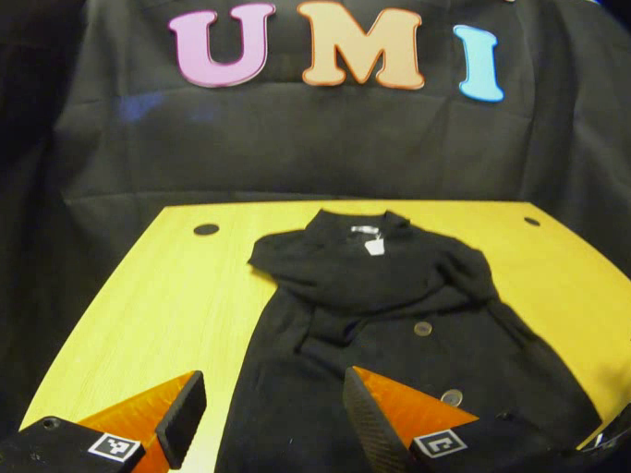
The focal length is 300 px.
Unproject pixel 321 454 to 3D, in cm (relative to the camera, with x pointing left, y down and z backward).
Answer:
(-1.4, 20.4, -17.8)

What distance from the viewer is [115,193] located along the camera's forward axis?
751mm

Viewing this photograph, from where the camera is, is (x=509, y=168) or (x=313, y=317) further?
(x=509, y=168)

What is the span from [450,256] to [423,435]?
14.23 inches

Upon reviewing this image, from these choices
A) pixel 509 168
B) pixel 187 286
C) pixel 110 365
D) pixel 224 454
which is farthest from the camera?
pixel 509 168

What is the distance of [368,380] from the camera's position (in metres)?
0.119

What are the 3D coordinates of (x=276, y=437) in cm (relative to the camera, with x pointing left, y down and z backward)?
(2.5, 19.4, -19.2)

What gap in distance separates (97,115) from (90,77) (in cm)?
15.4

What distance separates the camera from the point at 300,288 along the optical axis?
0.343 m

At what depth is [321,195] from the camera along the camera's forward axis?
32.95 inches

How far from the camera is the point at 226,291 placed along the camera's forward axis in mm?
378

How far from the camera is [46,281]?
527mm

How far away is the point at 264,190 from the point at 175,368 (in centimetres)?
64.2

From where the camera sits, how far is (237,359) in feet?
0.908

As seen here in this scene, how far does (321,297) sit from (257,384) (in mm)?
131

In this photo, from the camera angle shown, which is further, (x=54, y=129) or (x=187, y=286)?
(x=54, y=129)

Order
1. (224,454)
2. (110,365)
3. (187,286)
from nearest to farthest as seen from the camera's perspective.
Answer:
(224,454)
(110,365)
(187,286)

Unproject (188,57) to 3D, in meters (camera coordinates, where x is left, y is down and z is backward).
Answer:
(0.321, -0.562, -0.602)

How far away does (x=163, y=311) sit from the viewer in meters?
0.329

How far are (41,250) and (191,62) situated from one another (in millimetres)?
719

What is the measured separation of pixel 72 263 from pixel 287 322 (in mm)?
790

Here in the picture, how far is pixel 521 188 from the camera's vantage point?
0.784 metres
